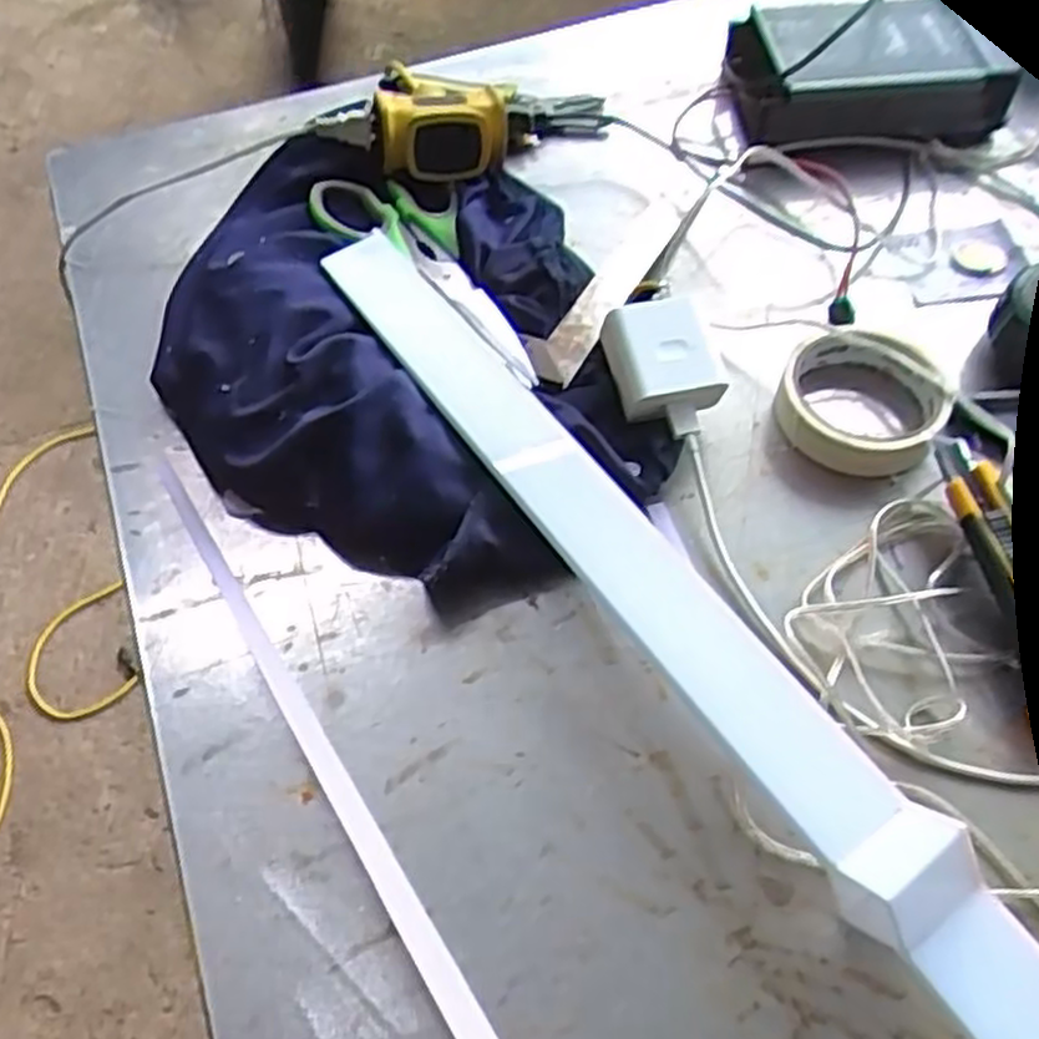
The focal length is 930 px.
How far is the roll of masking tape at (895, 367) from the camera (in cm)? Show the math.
Endpoints: (772, 403), (952, 403)
True size ≈ 9.8 cm
Size in pixels = 952 − 772 = 180 px
Distance from the camera = focal length × true size / size in pixels = 930 × 9.8 / 180 = 50.6 cm
